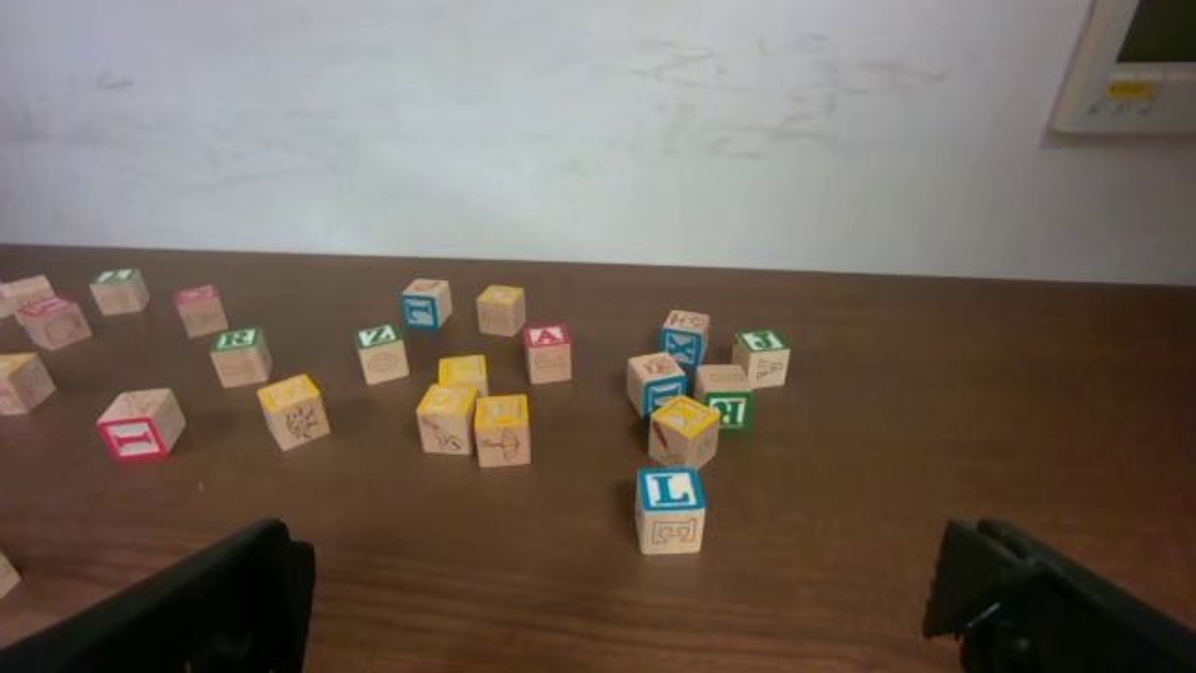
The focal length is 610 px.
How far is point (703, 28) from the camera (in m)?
0.516
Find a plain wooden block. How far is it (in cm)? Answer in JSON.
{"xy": [243, 361], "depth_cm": 43.4}
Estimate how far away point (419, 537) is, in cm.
31.8
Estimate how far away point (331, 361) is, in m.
0.469
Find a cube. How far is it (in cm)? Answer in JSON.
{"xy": [499, 421], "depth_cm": 35.5}
